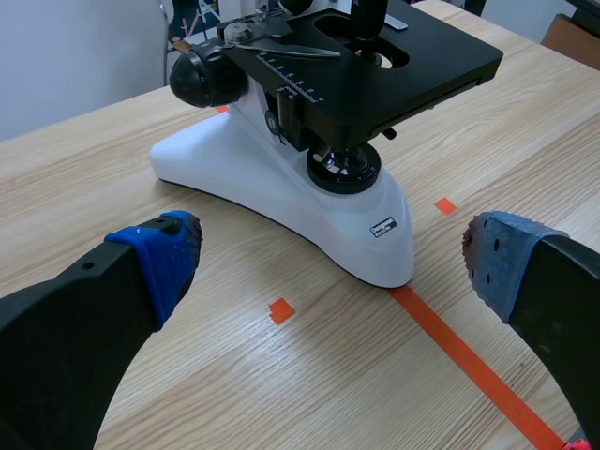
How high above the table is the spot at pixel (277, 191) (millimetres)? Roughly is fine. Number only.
53
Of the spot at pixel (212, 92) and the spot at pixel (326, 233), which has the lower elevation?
spot at pixel (326, 233)
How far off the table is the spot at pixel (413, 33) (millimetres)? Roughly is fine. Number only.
186
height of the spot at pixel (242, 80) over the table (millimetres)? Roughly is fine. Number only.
128
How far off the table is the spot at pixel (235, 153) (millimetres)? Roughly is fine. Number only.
58
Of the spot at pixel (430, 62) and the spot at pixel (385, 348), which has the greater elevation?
spot at pixel (430, 62)
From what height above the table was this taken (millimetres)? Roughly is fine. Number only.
303
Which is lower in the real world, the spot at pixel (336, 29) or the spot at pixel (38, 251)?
spot at pixel (38, 251)
